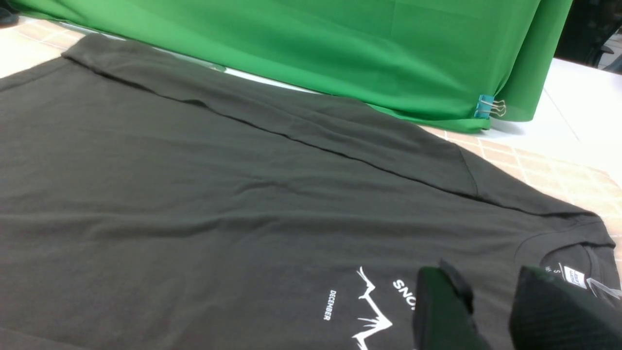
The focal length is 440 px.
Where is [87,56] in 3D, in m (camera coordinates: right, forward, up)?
(-0.300, 0.571, 0.163)

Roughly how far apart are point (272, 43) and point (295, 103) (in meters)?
0.102

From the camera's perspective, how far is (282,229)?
14.38 inches

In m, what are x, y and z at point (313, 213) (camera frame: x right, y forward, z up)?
(-0.006, 0.391, -0.027)

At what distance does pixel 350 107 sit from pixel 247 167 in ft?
0.685

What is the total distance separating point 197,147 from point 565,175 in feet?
1.445

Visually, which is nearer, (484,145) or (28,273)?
(28,273)

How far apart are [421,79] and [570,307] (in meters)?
0.537

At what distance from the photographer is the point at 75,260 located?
0.981 ft

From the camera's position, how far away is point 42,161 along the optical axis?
0.382 meters

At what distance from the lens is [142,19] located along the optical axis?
62.7cm

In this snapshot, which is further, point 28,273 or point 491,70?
point 491,70

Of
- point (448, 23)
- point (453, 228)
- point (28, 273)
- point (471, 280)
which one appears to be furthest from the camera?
point (448, 23)

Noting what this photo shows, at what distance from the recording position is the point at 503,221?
440mm

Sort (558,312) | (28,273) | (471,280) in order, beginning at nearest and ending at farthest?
(558,312) → (28,273) → (471,280)

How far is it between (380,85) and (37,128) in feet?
1.348

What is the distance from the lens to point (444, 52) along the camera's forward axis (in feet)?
1.868

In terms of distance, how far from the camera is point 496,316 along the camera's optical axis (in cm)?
33.1

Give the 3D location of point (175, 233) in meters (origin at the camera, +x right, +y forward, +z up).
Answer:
(-0.111, 0.339, -0.038)

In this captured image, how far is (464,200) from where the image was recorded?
459mm

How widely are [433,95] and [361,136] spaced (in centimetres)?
14.9

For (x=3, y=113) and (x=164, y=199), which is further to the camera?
(x=3, y=113)

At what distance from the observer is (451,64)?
1.894 feet
